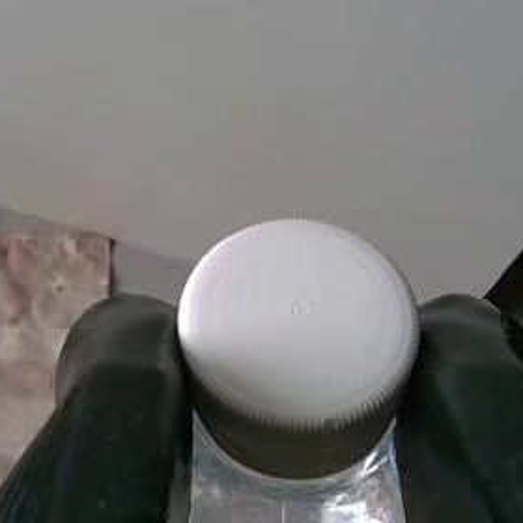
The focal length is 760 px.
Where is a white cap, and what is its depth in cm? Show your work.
Position in the image: (296, 316)
Edge pixels: (247, 463), (335, 229)
Span in pixels = sqrt((335 - 247)^2 + (463 - 229)^2) = 250 px
Actual span ≈ 2.9 cm
Depth = focal length * actual span / span in pixels = 760 * 2.9 / 250 = 8.8 cm
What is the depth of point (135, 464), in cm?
6.2
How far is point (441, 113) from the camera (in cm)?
27.2
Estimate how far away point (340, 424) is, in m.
0.077
